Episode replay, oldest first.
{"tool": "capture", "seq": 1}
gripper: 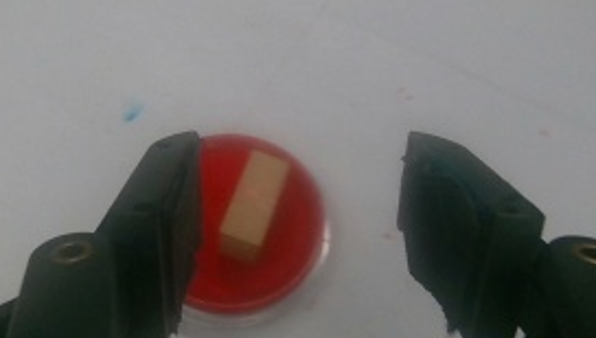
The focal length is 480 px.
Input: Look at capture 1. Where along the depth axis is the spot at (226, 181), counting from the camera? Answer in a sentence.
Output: The camera sees the spot at (226, 181) at a depth of 19.7 cm.
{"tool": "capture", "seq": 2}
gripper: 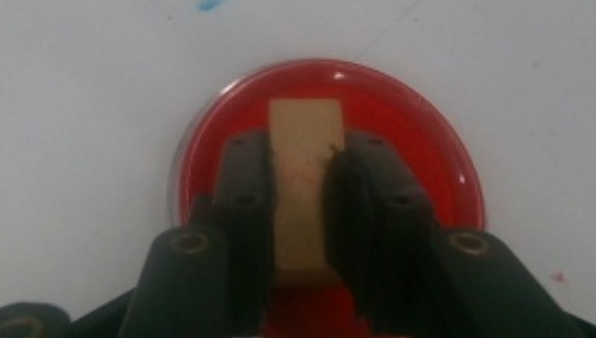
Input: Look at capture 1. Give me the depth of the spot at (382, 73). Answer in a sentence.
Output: The distance from the camera to the spot at (382, 73) is 25.8 cm.
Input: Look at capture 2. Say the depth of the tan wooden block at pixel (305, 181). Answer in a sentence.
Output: The tan wooden block at pixel (305, 181) sits 9.9 cm from the camera.
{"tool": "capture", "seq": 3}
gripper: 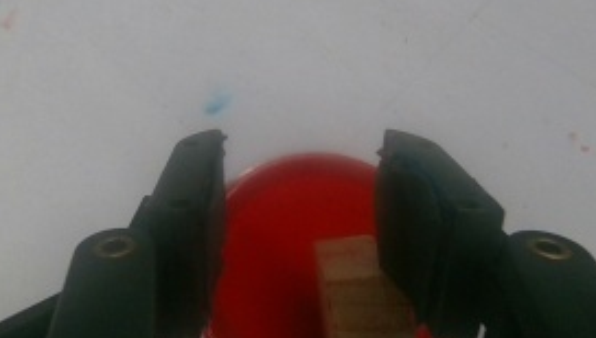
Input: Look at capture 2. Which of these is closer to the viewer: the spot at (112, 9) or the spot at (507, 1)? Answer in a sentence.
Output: For the spot at (112, 9) versus the spot at (507, 1), closer to the camera is the spot at (112, 9).
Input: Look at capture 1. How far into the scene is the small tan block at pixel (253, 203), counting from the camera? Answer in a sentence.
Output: The small tan block at pixel (253, 203) is at a depth of 17.5 cm.
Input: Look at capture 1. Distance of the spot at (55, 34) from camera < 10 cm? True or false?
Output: False
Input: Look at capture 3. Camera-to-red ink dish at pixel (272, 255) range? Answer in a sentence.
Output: The red ink dish at pixel (272, 255) sits 13.7 cm from the camera.
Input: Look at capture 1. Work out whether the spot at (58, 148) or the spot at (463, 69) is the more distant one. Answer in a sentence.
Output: In terms of distance to the camera, between the spot at (58, 148) and the spot at (463, 69) the larger belongs to the spot at (463, 69).
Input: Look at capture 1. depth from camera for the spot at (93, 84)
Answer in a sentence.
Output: By my estimate, the spot at (93, 84) is 22.7 cm from the camera.
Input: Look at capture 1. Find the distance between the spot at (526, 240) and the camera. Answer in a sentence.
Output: The spot at (526, 240) has a depth from the camera of 7.7 cm.
